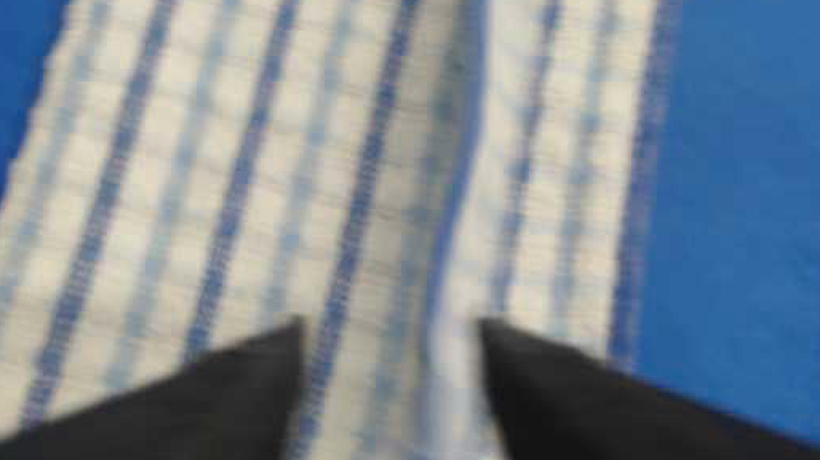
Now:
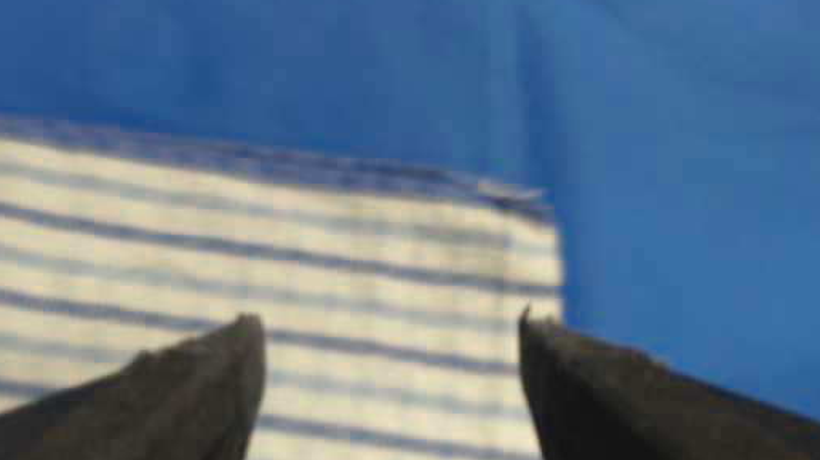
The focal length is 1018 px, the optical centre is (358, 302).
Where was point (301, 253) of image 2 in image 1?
out of view
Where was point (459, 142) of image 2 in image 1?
out of view
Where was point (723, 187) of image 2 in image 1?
out of view
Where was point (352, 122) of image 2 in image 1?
out of view
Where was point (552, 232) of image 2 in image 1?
out of view
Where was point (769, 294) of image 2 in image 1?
out of view
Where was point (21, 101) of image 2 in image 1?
out of view
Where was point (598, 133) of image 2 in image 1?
out of view
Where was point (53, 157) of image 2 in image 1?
out of view
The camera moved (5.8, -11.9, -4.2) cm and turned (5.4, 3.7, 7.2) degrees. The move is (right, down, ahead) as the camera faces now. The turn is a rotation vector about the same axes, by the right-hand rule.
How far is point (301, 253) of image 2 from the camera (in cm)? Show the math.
Same point in image 1: out of view, so can't triangulate
Estimated depth ≈ 32.5 cm
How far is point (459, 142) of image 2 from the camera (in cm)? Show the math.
Same point in image 1: out of view, so can't triangulate
Estimated depth ≈ 34.6 cm
